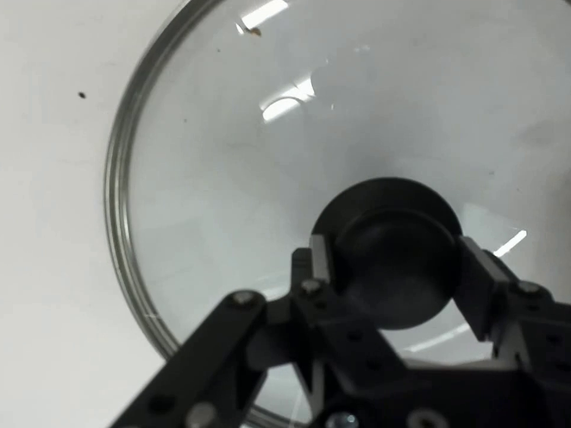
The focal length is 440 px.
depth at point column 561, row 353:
90 mm
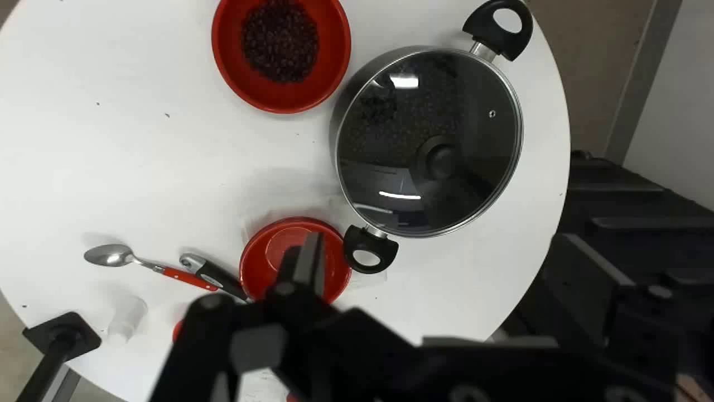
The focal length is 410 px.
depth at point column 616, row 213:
1193 mm
